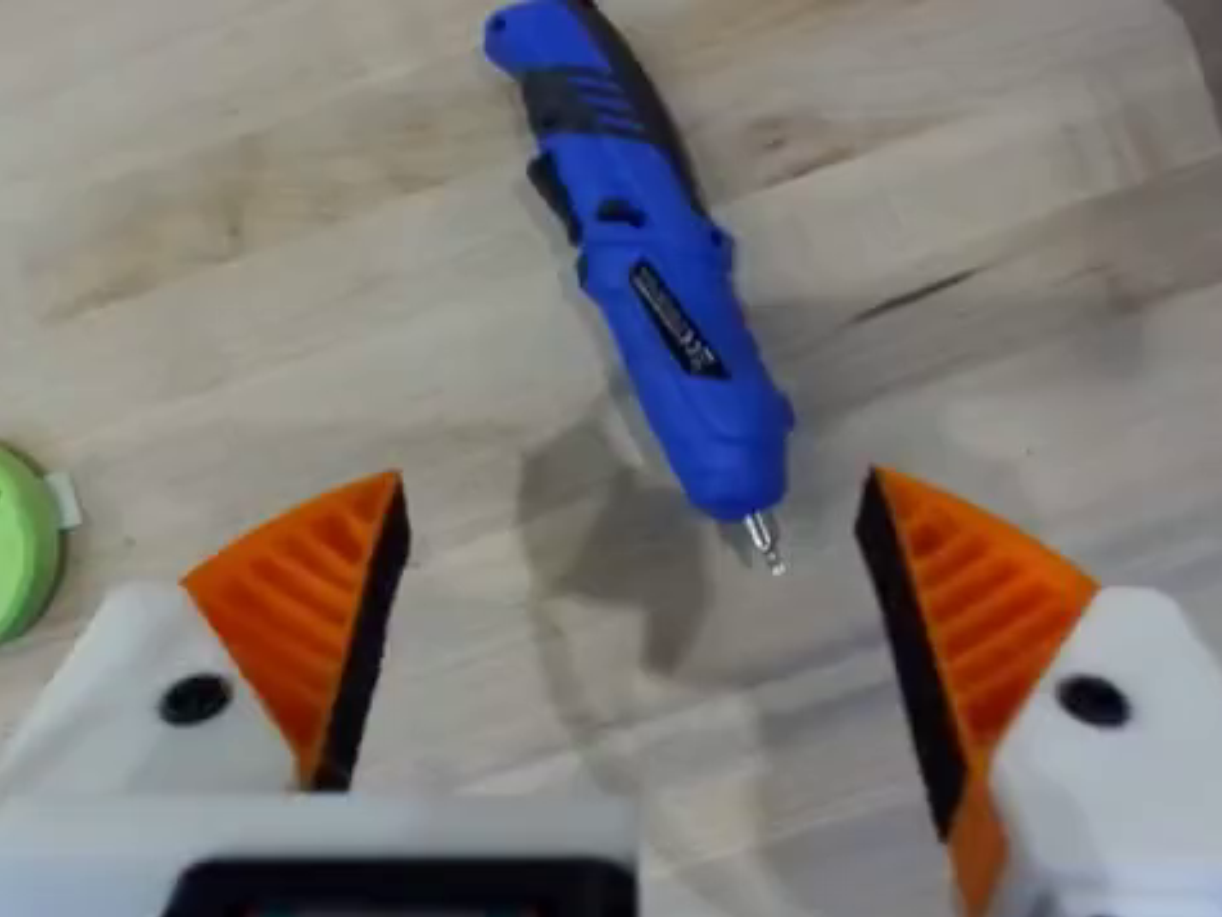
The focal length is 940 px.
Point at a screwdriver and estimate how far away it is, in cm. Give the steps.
Location: (612, 175)
Endpoints: (602, 311), (733, 246)
Span in the image = √((733 − 602)² + (311 − 246)²) = 146 px
Physical span ≈ 5.3 cm
Depth = focal length × physical span ÷ span in the image = 940 × 5.3 ÷ 146 = 34.1 cm
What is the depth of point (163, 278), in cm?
38.1
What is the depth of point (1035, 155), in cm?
36.0
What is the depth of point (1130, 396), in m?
0.356
